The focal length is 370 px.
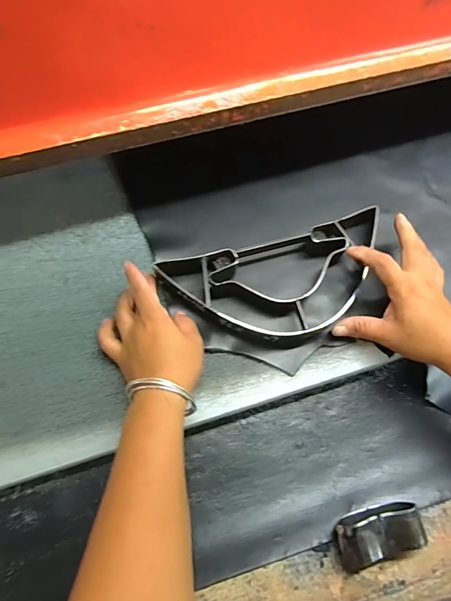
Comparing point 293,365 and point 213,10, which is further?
point 293,365

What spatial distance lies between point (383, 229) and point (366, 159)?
10.3cm

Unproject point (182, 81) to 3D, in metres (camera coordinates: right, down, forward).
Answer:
(-0.041, -0.211, 0.358)

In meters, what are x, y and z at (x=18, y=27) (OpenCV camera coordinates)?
(-0.152, -0.200, 0.272)

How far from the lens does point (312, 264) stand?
1.489 ft

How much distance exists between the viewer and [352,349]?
411 millimetres

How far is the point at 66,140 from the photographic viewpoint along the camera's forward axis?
349 mm

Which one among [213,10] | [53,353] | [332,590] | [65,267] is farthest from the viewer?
[65,267]

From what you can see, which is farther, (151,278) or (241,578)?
(151,278)

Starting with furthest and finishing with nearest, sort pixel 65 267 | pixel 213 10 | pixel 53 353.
1. pixel 65 267
2. pixel 53 353
3. pixel 213 10

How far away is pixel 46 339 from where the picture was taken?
16.14 inches

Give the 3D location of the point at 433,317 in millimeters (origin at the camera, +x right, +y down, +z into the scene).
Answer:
(199, 16, 354)

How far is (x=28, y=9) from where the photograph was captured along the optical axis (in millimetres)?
265

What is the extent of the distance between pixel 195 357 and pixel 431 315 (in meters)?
0.229

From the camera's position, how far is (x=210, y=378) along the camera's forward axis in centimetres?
39.6

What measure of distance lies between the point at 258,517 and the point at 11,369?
0.977ft

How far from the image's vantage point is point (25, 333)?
413mm

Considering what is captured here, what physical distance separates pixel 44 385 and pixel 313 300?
310 mm

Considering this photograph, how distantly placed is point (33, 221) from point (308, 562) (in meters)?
0.529

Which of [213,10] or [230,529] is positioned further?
[230,529]

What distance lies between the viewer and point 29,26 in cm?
27.4

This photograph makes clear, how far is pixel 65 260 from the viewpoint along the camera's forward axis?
450mm

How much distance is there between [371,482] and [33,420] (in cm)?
35.1
